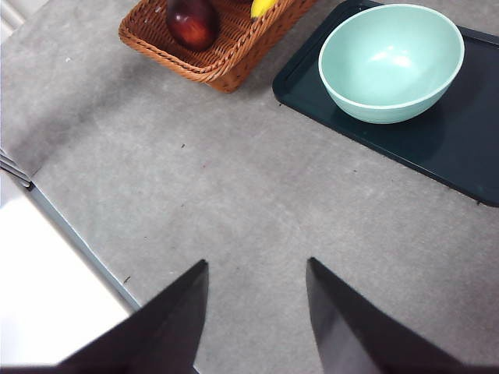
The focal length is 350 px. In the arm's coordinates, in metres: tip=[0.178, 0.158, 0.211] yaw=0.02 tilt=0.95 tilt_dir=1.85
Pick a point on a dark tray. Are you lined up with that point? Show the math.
Dark tray: pixel (449, 143)
Where the gripper would land, going straight down: (333, 339)
Error right in the picture ≈ 0.119 m
Error up in the picture ≈ 0.160 m
Picture right, in the arm's axes = (cos(yaw), sin(yaw)) = (cos(0.02), sin(0.02)) = (1.000, 0.020)
Picture up, in the arm's axes = (-sin(yaw), cos(yaw)) = (-0.020, 1.000)
Move = error right × picture right + error up × picture up = 0.119 × (1.000, 0.020) + 0.160 × (-0.020, 1.000) = (0.116, 0.162) m
Goal = tip + move = (0.178, 0.158) + (0.116, 0.162) = (0.294, 0.320) m
Length of the move = √(0.116² + 0.162²) = 0.199 m
Lined up (within 0.02 m)? 0.199 ≥ 0.02, so no
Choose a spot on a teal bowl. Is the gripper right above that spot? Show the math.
Teal bowl: pixel (391, 60)
Where the gripper would land, going straight down: (333, 339)
Error right in the picture ≈ 0.087 m
Error up in the picture ≈ 0.261 m
Picture right, in the arm's axes = (cos(yaw), sin(yaw)) = (cos(0.02), sin(0.02)) = (1.000, 0.020)
Picture up, in the arm's axes = (-sin(yaw), cos(yaw)) = (-0.020, 1.000)
Move = error right × picture right + error up × picture up = 0.087 × (1.000, 0.020) + 0.261 × (-0.020, 1.000) = (0.082, 0.263) m
Goal = tip + move = (0.178, 0.158) + (0.082, 0.263) = (0.260, 0.421) m
Length of the move = √(0.082² + 0.263²) = 0.275 m
Lined up (within 0.02 m)? 0.275 ≥ 0.02, so no
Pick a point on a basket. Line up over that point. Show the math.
Basket: pixel (222, 66)
Where the gripper would land, going straight down: (333, 339)
Error right in the picture ≈ -0.077 m
Error up in the picture ≈ 0.252 m
Picture right, in the arm's axes = (cos(yaw), sin(yaw)) = (cos(0.02), sin(0.02)) = (1.000, 0.020)
Picture up, in the arm's axes = (-sin(yaw), cos(yaw)) = (-0.020, 1.000)
Move = error right × picture right + error up × picture up = -0.077 × (1.000, 0.020) + 0.252 × (-0.020, 1.000) = (-0.082, 0.250) m
Goal = tip + move = (0.178, 0.158) + (-0.082, 0.250) = (0.096, 0.408) m
Length of the move = √((-0.082)² + 0.250²) = 0.263 m
Already lined up (within 0.02 m)? 0.263 ≥ 0.02, so no
